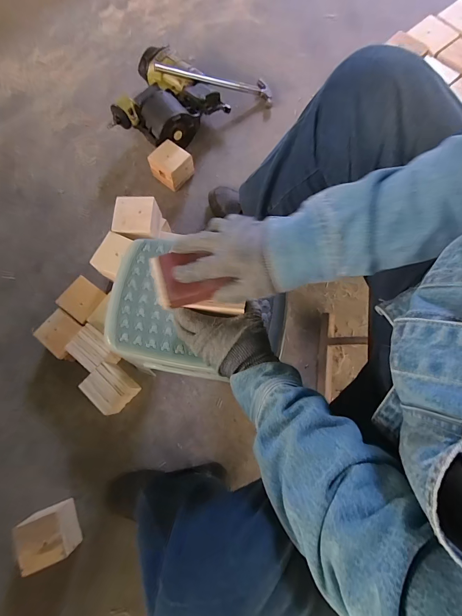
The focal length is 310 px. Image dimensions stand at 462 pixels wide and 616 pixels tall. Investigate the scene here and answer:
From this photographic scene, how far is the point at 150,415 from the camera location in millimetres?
784

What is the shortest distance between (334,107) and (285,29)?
0.97m

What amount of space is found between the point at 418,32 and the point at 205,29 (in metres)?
0.74

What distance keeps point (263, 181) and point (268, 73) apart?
62.3cm

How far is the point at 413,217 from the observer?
1.013 feet

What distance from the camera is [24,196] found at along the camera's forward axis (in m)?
0.97

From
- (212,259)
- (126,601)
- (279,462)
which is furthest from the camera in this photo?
(126,601)

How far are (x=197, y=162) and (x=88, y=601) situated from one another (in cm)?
118.8

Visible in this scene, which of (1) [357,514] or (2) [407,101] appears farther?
(2) [407,101]

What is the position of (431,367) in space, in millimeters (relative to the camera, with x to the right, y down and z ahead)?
(145, 43, 222)

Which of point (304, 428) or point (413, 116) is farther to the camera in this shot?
point (413, 116)

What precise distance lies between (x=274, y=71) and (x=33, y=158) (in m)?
0.86

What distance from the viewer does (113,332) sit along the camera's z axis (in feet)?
1.74

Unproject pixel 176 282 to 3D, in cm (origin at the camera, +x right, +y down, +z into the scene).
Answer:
(-7.3, -3.4, 41.0)

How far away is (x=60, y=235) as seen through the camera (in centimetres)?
92.1

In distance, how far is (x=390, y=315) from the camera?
33.9 centimetres

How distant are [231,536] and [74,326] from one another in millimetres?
625

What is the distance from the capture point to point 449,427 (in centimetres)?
19.6

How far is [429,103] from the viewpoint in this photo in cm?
38.7

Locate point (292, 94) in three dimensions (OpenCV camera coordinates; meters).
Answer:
(0.206, -0.713, 1.026)

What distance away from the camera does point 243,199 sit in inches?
31.19

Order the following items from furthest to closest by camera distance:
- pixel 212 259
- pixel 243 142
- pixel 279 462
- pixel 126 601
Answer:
pixel 243 142 > pixel 126 601 > pixel 212 259 > pixel 279 462

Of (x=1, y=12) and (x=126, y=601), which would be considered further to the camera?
(x=1, y=12)
